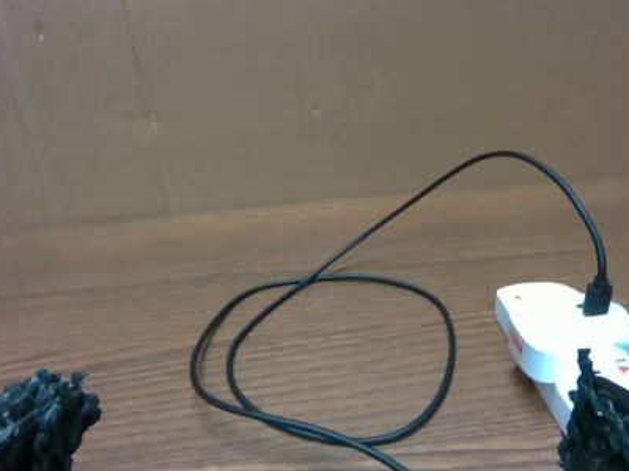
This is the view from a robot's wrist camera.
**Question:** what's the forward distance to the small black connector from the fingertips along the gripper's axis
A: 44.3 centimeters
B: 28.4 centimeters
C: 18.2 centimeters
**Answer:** C

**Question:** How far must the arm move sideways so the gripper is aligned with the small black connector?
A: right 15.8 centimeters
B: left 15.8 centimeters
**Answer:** A

